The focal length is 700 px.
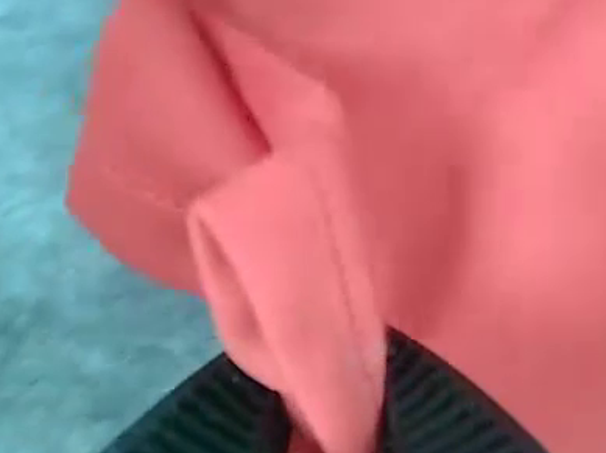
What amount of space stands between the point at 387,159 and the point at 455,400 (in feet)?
0.188

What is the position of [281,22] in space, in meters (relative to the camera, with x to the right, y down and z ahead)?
(-0.004, -0.040, 0.140)

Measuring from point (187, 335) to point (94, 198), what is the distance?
0.126ft

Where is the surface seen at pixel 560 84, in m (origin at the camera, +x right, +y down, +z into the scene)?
(0.053, -0.029, 0.139)

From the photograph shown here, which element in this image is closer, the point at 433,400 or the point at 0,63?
the point at 433,400

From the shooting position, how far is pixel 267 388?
113 mm

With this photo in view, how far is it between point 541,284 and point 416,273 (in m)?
0.028

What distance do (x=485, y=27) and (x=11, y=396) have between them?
13.7 cm

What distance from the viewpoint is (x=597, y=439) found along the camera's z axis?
157 millimetres

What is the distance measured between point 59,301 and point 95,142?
0.134ft

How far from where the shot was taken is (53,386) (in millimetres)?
175

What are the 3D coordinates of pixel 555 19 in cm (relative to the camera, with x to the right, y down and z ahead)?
(5.1, -4.2, 13.6)

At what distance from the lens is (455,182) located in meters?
0.145

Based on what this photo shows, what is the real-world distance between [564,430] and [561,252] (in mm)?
43

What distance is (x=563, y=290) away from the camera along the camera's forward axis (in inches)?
5.87

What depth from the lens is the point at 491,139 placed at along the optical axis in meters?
0.142

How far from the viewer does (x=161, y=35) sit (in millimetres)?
140

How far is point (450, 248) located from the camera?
14.8 centimetres

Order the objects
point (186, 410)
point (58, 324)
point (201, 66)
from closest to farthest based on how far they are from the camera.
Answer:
point (186, 410) < point (201, 66) < point (58, 324)

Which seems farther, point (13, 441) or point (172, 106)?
point (13, 441)

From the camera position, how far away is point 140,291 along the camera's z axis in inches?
6.60

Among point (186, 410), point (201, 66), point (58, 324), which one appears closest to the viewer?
point (186, 410)

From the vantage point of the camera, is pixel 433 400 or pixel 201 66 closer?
pixel 433 400
